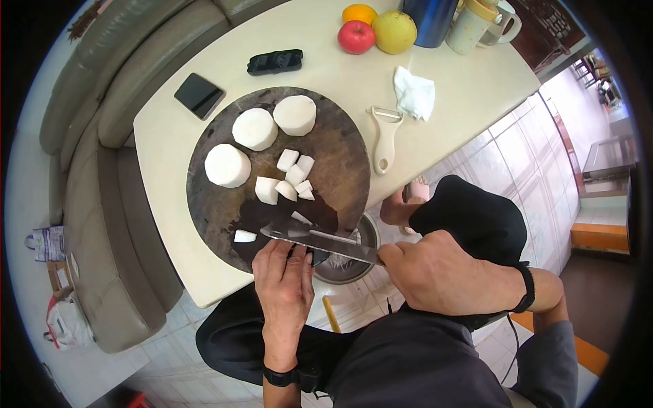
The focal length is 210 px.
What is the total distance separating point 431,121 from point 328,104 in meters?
0.197

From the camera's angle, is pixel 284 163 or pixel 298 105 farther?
pixel 284 163

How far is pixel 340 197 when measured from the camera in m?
0.298

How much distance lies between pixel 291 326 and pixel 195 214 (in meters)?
0.246

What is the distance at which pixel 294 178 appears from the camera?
0.905ft

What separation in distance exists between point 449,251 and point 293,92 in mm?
320

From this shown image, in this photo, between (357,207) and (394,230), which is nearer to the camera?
(357,207)

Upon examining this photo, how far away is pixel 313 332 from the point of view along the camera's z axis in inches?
17.98

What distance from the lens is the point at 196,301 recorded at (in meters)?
0.361

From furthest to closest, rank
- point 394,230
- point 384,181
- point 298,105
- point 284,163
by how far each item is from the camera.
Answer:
point 394,230 > point 384,181 > point 284,163 > point 298,105

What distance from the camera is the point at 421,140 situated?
32.3cm

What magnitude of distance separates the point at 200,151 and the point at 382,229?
66.9 cm

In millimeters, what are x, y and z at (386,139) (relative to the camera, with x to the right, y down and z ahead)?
(100, -123, 315)

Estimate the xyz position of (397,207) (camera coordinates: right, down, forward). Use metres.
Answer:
(0.205, -0.022, 0.568)

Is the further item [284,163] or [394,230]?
[394,230]

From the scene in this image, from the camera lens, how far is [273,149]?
1.005ft

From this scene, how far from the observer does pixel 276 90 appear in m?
0.304

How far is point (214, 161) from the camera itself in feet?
0.889

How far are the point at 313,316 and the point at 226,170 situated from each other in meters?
0.745

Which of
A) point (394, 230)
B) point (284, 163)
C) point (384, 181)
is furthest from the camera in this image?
point (394, 230)

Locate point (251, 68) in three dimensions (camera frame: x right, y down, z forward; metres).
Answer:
(-0.149, -0.299, 0.329)

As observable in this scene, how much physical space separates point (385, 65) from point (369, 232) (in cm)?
55.1

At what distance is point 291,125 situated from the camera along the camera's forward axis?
0.847ft
